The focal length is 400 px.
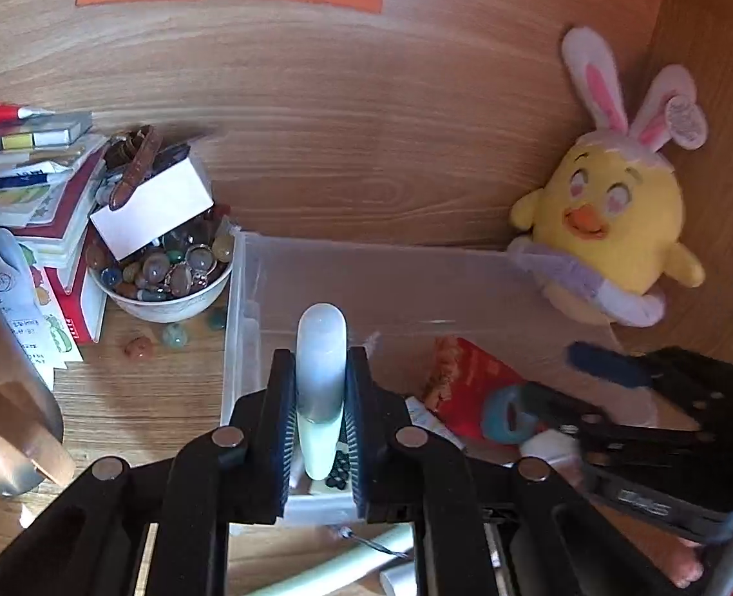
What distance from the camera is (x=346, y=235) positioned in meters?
0.36

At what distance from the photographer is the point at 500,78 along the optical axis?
291 mm

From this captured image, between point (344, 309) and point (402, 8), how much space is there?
0.754 feet

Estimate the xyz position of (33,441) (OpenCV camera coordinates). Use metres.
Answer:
(-0.126, 0.061, 0.106)

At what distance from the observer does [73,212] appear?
0.17m

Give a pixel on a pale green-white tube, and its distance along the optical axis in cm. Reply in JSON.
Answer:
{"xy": [320, 379], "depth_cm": 11.2}

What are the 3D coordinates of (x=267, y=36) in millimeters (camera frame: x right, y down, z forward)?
(-62, -174, 216)

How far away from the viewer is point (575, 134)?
0.36m

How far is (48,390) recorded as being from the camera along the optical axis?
179 millimetres

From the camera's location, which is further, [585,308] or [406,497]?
[585,308]

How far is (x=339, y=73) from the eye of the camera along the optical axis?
9.93 inches

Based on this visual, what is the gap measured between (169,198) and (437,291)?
8.00 inches

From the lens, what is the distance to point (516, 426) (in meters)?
0.23

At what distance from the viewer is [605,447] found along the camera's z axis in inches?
5.77

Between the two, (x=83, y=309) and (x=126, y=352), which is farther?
(x=126, y=352)

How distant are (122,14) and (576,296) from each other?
0.40 m

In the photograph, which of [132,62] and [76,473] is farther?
[132,62]

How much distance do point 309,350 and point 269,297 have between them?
0.17 meters
